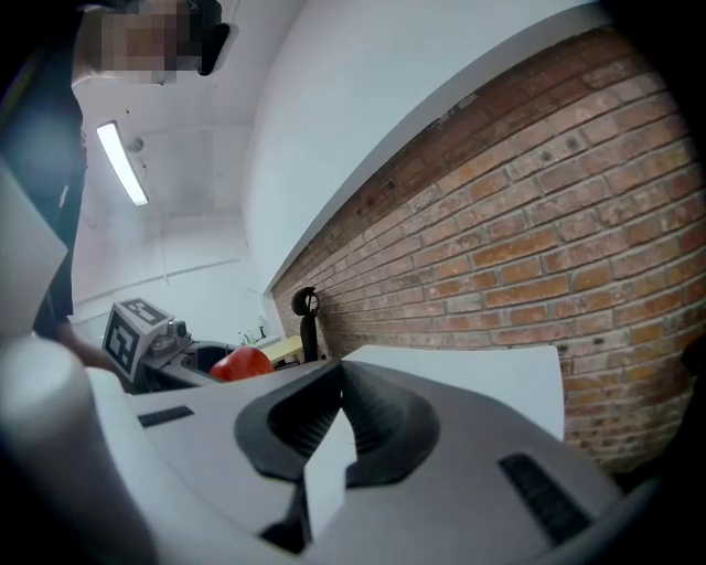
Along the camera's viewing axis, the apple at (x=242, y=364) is 15.4 centimeters out.
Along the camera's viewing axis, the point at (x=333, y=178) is 55.3 centimeters out.
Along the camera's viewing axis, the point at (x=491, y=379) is 28.9 centimeters out.
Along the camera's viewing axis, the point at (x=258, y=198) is 140.2 centimeters out.
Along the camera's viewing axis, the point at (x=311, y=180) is 66.3 centimeters out.
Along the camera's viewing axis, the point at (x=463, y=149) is 33.0 centimeters out.
